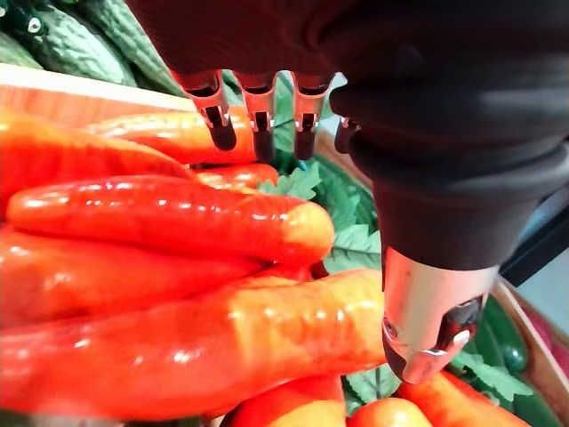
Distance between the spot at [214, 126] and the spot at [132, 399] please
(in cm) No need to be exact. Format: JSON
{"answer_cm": 12}
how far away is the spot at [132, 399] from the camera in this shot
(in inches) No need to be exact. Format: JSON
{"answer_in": 4}
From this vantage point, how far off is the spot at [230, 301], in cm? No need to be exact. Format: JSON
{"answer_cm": 11}
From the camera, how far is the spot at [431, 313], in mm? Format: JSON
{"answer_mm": 79}
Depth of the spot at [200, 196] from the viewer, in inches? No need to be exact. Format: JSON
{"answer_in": 5}
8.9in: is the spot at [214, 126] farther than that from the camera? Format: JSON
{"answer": false}
